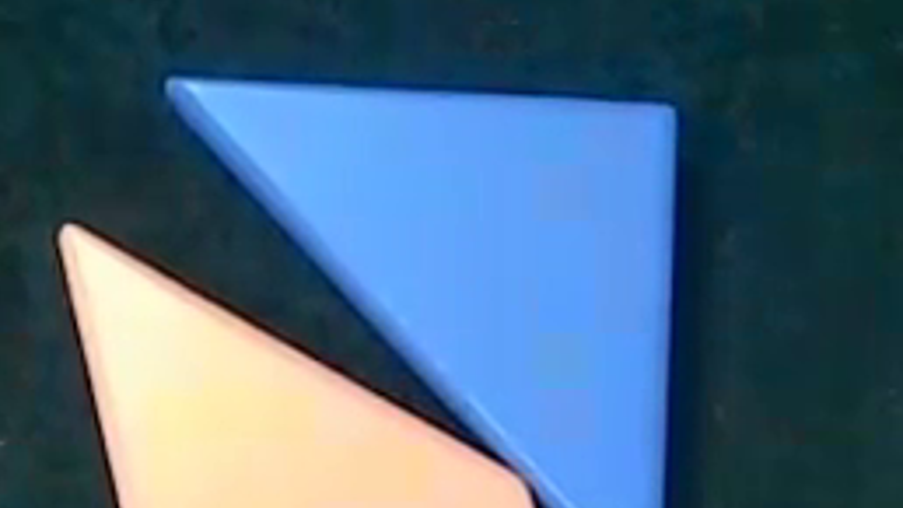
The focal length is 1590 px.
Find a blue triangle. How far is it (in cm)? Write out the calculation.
Location: (498, 225)
Opposite edges: (404, 352), (666, 109)
Span in the image = sqrt((666 - 404)^2 + (352 - 109)^2) = 357 px
Actual span: about 3.3 cm
Depth = focal length * actual span / span in the image = 1590 * 3.3 / 357 = 14.7 cm
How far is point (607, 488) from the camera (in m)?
0.142
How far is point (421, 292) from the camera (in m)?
0.145
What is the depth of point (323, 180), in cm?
14.6
